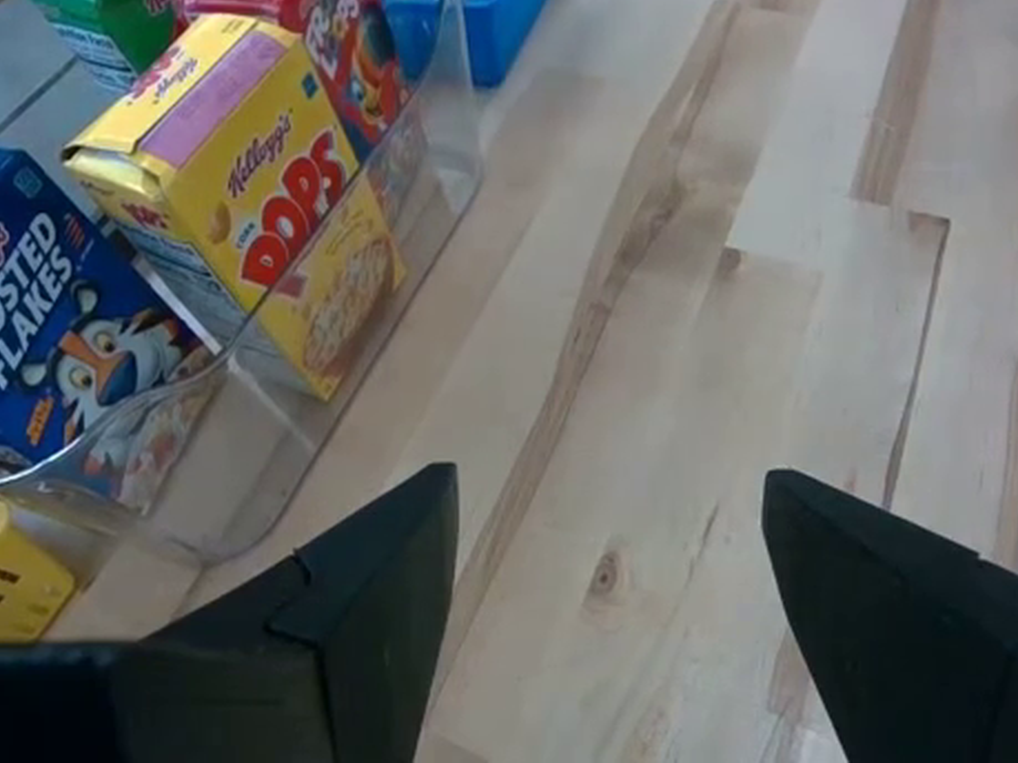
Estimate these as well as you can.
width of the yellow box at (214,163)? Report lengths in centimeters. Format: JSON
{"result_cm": 7.7}
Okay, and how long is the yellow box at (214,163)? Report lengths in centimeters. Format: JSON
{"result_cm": 12.2}
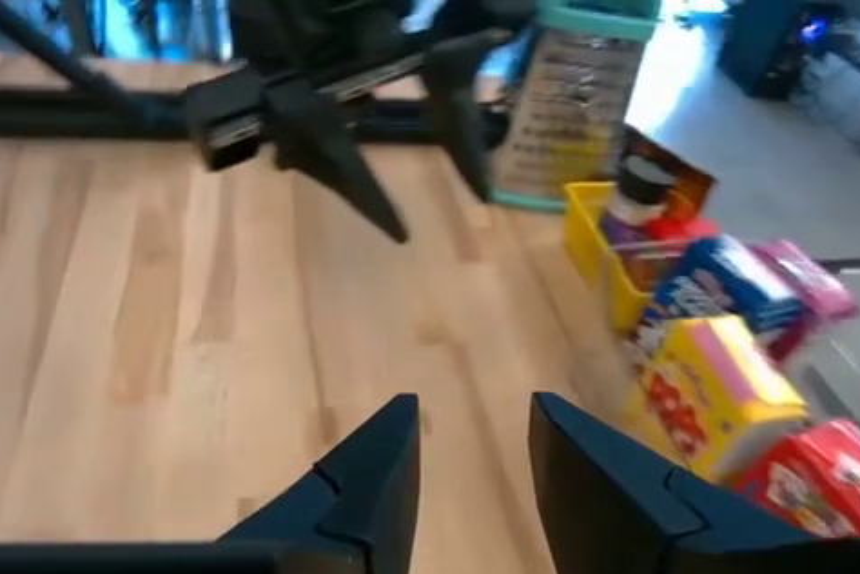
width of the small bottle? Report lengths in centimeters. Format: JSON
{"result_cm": 4.3}
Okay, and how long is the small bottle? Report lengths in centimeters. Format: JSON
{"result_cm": 7.2}
